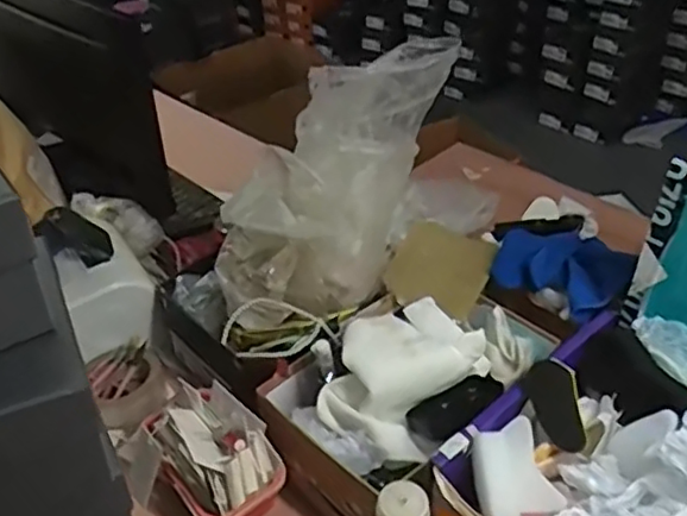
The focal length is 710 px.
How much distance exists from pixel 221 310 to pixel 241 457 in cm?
24.1

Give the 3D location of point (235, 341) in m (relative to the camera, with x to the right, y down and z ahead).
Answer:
(-0.129, 0.100, 0.851)

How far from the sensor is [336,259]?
0.80 metres

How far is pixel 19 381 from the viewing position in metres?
0.39

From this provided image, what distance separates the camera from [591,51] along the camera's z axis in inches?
107.13

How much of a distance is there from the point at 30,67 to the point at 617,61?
2.24 m

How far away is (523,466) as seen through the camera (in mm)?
635

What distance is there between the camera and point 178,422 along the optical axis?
73.5 centimetres

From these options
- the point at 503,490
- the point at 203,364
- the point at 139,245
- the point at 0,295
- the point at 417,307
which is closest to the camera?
the point at 0,295

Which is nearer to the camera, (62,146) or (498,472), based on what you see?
(498,472)

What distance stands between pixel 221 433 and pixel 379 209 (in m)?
0.32

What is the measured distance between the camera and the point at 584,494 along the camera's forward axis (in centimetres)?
62.6

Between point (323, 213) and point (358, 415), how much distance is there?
240 millimetres

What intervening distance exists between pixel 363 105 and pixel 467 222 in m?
0.24

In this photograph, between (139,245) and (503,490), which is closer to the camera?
(503,490)

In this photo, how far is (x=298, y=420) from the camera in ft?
2.41

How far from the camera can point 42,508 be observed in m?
0.43

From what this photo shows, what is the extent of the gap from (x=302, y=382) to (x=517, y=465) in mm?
259

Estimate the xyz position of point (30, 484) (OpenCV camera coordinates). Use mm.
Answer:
(-182, 132, 415)

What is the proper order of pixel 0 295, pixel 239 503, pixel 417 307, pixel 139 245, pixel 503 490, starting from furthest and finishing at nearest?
pixel 139 245, pixel 417 307, pixel 239 503, pixel 503 490, pixel 0 295

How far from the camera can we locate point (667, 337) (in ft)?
2.35

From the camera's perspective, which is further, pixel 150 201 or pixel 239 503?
pixel 150 201

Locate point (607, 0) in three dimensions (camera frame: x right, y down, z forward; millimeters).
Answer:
(963, -937, 2592)
